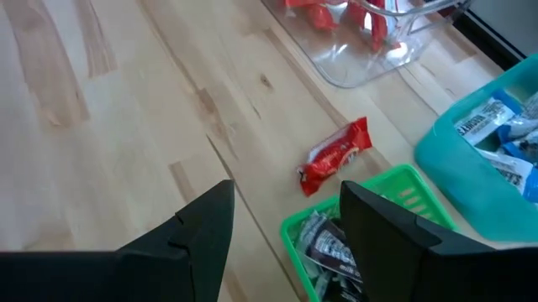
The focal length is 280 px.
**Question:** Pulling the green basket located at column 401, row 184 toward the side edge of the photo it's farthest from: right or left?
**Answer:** left

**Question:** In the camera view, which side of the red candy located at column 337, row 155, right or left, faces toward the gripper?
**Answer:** left

